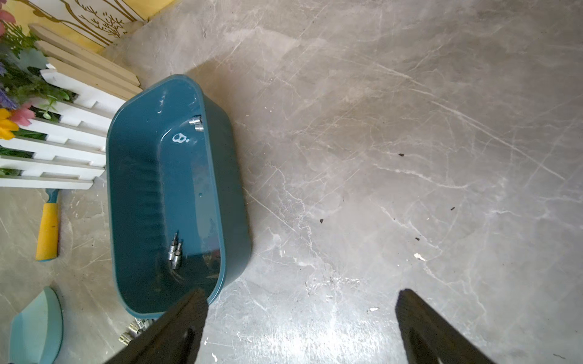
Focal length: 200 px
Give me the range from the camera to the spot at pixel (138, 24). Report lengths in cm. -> About 39.2 cm
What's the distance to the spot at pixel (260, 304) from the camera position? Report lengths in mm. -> About 252 mm
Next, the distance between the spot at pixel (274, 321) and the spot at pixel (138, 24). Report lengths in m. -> About 0.538 m
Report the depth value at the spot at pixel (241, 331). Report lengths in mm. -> About 257 mm
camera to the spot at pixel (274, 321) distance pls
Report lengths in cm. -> About 24.4 cm
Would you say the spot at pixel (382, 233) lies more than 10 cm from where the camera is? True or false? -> True
